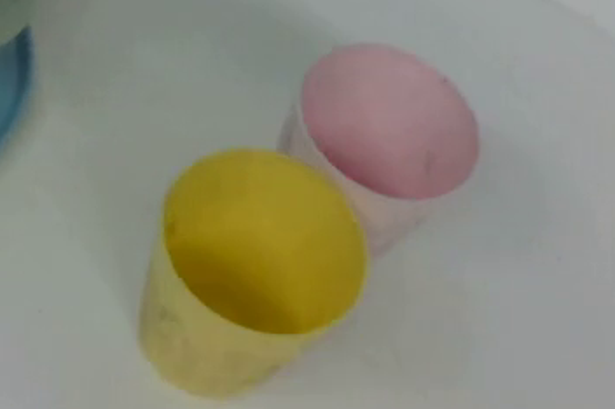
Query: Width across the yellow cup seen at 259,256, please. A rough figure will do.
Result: I'd put it at 0.07 m.
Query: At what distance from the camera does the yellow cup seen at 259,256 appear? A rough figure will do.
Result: Estimated at 0.42 m.
